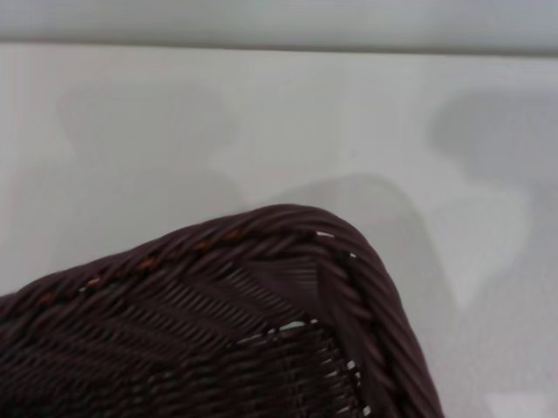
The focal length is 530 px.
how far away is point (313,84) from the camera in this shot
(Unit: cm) 35.0 cm.
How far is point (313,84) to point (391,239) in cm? 11.6 cm.
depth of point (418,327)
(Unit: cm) 29.9 cm.
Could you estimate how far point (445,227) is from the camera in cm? 31.2 cm.
